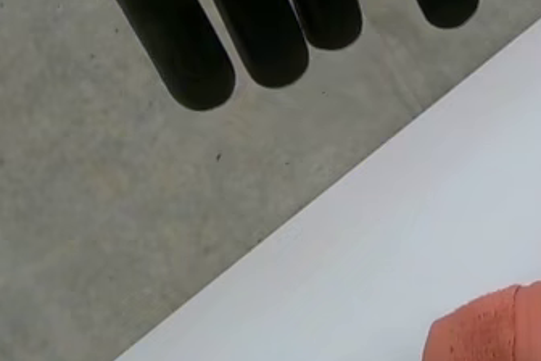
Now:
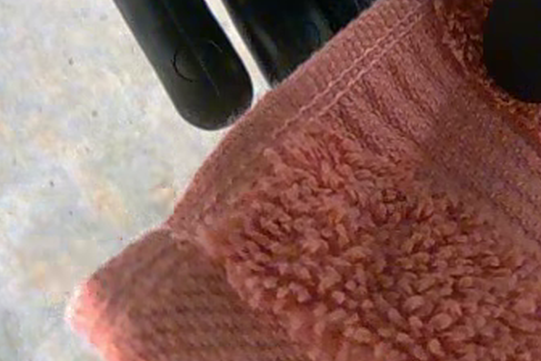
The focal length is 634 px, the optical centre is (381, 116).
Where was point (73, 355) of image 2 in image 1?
out of view
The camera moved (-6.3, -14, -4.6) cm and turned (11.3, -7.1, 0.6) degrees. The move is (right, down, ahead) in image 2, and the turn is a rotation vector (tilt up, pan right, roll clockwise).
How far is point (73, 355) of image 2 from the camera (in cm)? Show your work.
Match in image 1: out of view, so can't triangulate
Depth ~ 63.6 cm
